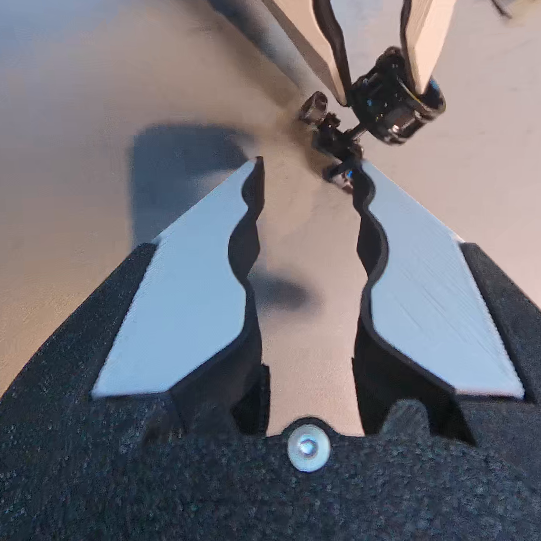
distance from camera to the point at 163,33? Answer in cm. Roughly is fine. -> 14 cm
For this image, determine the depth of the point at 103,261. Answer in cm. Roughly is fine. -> 14 cm
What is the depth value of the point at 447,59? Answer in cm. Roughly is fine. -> 18 cm
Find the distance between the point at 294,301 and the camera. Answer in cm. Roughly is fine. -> 16 cm
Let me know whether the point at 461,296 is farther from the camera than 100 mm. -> Nope
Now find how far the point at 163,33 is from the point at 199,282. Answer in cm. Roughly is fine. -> 11 cm
